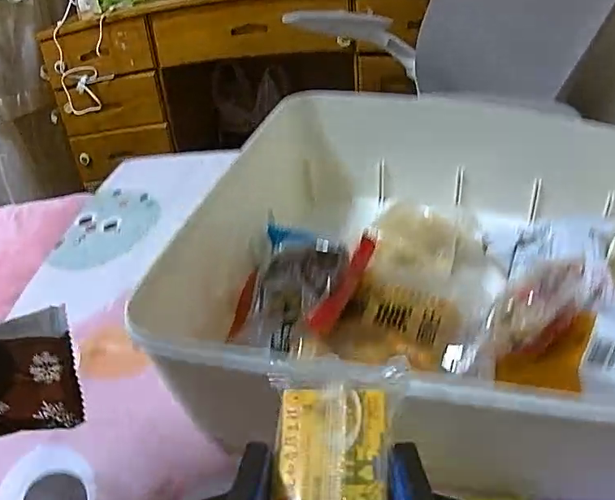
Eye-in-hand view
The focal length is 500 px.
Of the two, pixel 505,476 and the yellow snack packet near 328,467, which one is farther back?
Pixel 505,476 is farther.
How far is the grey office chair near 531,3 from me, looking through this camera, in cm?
Roughly 65.1 cm.
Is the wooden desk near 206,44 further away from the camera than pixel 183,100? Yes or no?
no
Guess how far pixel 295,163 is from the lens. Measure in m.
It's roughly 0.362 m from the lens.
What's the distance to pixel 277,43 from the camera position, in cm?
The camera is 111.8 cm from pixel 277,43.
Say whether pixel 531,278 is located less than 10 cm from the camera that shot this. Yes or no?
no
